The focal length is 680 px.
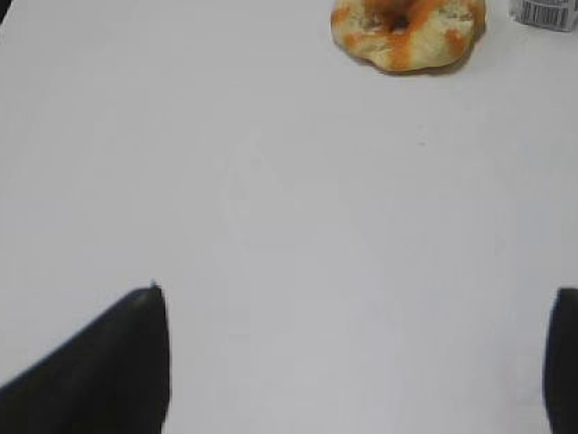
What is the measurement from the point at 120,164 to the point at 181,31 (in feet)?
0.41

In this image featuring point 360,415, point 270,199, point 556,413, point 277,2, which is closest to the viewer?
point 556,413

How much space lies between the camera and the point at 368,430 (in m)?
0.32

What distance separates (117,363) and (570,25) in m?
0.43

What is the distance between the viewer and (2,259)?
1.309 ft

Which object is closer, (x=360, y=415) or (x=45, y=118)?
(x=360, y=415)

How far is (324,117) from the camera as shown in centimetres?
43.1

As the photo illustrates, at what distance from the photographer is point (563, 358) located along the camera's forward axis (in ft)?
0.36

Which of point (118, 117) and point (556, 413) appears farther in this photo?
point (118, 117)

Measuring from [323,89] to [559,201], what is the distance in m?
0.17

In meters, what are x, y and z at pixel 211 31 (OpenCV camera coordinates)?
(-0.056, -0.135, 0.493)

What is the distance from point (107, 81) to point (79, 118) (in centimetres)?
3.6

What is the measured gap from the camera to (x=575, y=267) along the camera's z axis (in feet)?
1.15

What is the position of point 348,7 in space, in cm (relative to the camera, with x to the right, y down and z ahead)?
(3.9, -14.1, 44.7)

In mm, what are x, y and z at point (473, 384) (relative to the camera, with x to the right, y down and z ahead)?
(87, 79, 324)

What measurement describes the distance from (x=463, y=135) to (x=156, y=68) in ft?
0.71

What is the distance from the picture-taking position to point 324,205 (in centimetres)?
39.1

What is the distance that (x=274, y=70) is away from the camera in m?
0.46

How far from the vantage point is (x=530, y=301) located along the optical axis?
34.2 centimetres

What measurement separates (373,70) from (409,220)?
0.408ft

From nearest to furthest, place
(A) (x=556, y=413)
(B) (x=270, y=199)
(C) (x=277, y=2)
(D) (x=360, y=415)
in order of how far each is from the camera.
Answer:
(A) (x=556, y=413)
(D) (x=360, y=415)
(B) (x=270, y=199)
(C) (x=277, y=2)

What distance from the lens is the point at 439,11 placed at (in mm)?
422
